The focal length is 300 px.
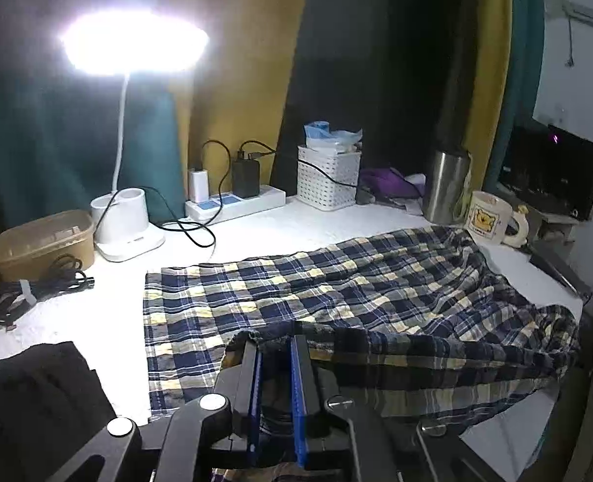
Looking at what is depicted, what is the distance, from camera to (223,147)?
516mm

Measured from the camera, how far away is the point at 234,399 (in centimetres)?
7.5

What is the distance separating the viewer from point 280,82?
49.2cm

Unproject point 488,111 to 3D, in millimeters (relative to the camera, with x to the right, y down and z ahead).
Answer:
(573, -398, 707)

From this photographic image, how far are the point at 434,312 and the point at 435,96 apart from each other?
76.8cm

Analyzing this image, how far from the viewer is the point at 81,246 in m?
0.32

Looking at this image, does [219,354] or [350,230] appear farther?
[350,230]

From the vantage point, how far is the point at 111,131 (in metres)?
0.34

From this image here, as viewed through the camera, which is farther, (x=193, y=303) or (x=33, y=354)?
(x=193, y=303)

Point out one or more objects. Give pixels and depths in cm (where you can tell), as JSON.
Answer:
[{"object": "white table cover", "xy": [93, 297], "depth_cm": 29.5}, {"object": "power strip", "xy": [235, 204], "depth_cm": 52.1}, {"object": "white basket", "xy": [325, 195], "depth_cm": 57.4}, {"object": "lit desk lamp", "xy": [127, 228], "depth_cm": 40.3}, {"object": "dark folded garment", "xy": [0, 415]}]

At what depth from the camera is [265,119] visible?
525mm

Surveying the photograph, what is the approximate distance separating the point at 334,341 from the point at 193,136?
459mm

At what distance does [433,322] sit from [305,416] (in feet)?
0.89

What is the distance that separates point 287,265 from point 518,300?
1.059 ft

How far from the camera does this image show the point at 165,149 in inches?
15.86

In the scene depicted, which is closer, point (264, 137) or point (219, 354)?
point (219, 354)

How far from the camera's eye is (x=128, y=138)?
0.36 meters

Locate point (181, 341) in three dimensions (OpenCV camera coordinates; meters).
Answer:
(-0.107, 0.093, 0.256)
